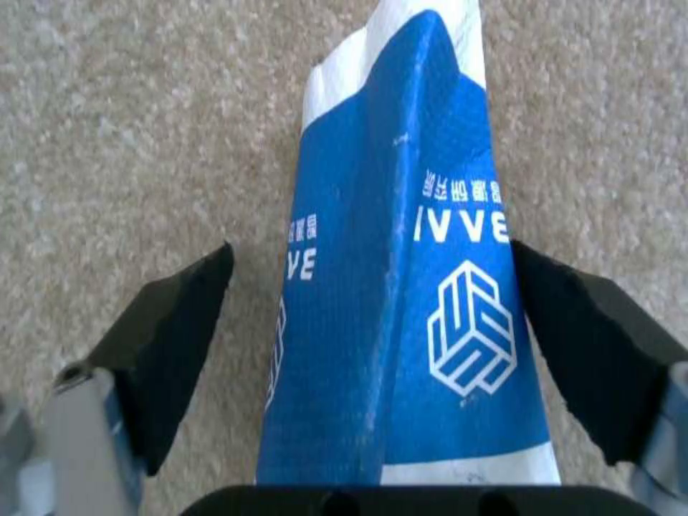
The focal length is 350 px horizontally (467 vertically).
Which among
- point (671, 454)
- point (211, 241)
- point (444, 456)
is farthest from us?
point (211, 241)

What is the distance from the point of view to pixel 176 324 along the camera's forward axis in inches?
3.40

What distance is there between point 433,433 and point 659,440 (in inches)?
1.82

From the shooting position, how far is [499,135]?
0.464ft

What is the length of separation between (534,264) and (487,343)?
0.092 ft

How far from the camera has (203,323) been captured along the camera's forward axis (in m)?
0.104

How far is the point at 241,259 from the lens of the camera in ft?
0.451

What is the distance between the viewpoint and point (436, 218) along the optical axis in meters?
0.100

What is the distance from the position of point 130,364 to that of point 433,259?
0.076 m

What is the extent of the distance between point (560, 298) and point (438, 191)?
4.1 cm

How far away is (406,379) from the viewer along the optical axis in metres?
0.091

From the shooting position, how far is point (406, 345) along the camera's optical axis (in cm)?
9.3

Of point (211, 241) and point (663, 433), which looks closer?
point (663, 433)

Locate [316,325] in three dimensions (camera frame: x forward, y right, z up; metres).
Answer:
(0.096, -0.008, -0.014)

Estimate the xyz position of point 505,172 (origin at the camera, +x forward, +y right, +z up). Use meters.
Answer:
(0.140, 0.064, 0.026)

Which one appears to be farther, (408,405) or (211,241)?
(211,241)

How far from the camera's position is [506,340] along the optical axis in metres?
0.100
